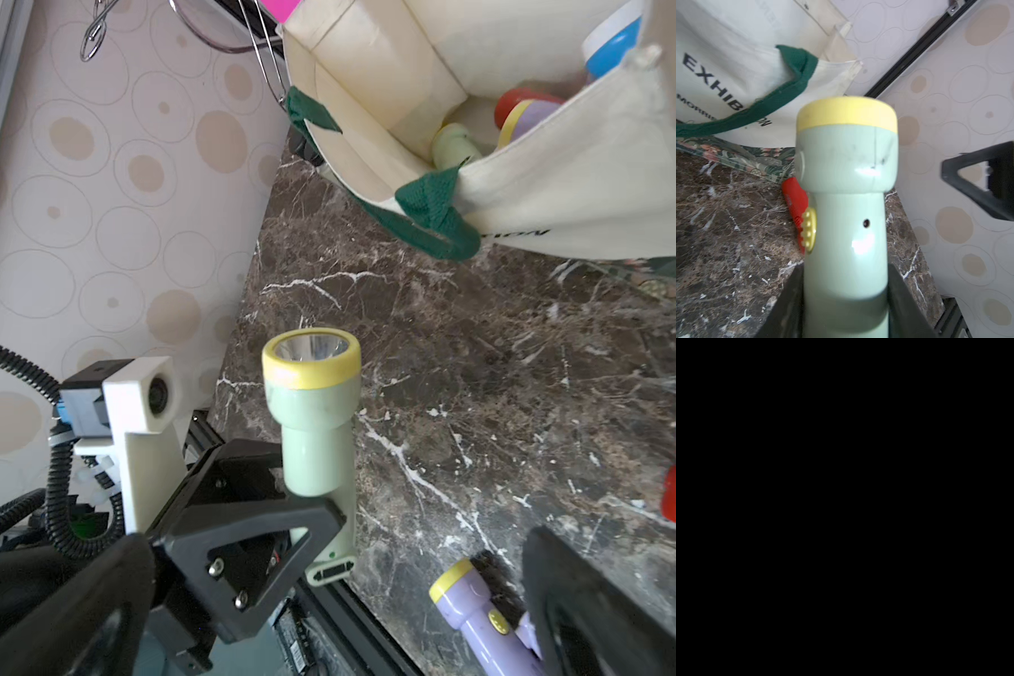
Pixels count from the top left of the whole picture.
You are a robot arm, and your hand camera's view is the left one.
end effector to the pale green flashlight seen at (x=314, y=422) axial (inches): 2.8
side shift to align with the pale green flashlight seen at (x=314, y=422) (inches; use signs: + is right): -0.4
